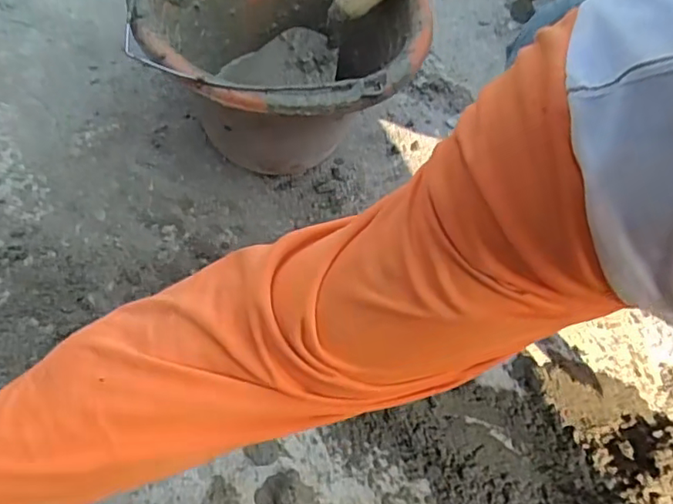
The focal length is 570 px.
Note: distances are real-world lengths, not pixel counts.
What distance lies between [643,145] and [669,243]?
1.14 inches

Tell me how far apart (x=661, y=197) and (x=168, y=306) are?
0.708 ft

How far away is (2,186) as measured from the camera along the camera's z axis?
56.3 centimetres

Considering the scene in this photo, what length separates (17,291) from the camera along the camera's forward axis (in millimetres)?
511

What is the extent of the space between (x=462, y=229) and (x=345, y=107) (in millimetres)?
259

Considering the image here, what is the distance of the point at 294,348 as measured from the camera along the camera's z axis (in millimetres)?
252

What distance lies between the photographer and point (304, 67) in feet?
1.895

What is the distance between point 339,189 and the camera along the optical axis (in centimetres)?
59.9

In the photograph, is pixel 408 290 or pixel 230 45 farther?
pixel 230 45

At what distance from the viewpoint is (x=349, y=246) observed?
0.252 metres

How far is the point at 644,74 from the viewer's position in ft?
0.530

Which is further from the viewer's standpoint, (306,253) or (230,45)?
(230,45)

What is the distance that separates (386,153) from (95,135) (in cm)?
32.0

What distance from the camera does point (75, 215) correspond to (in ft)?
1.816

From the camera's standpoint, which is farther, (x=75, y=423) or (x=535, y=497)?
(x=535, y=497)

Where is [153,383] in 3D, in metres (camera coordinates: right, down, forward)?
(-0.089, 0.064, 0.275)

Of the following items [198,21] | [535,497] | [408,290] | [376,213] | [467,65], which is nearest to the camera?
[408,290]

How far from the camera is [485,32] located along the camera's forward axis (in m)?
0.737

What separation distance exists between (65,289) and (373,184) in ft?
1.060

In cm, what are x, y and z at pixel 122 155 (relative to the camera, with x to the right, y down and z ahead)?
(-22.8, -10.3, 59.0)

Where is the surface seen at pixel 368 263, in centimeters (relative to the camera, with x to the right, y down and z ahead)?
(1.3, 0.5, 23.8)

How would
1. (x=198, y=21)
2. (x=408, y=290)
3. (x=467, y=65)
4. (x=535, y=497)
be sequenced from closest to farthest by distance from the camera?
(x=408, y=290) → (x=535, y=497) → (x=198, y=21) → (x=467, y=65)

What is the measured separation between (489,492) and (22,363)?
0.408 meters
